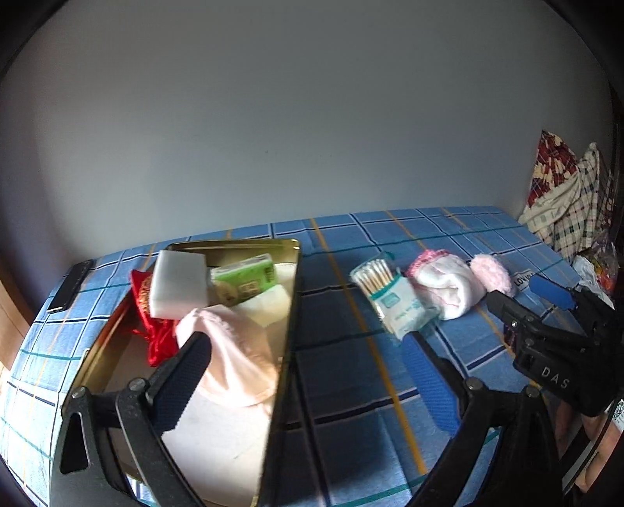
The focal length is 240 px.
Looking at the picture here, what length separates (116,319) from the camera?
0.645 ft

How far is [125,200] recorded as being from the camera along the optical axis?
0.349 meters

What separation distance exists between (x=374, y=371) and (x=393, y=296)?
0.082 m

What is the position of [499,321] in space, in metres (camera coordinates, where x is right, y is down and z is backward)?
(0.242, 0.069, -0.217)

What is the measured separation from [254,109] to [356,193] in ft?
0.808

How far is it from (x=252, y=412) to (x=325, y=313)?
133mm

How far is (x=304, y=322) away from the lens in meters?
0.251

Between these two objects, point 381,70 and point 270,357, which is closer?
point 270,357

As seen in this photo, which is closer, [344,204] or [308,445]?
[308,445]

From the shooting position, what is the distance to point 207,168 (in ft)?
1.184

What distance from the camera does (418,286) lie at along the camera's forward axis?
0.261m

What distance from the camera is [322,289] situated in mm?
291

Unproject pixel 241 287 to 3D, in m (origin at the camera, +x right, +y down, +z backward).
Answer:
(-0.066, 0.022, -0.244)

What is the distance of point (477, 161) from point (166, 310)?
2.229 feet

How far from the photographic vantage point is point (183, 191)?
372 millimetres

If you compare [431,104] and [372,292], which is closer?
[372,292]

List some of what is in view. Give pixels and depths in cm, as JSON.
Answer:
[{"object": "pale pink cloth", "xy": [233, 351], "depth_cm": 17.2}]

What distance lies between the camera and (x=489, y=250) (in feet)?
1.110
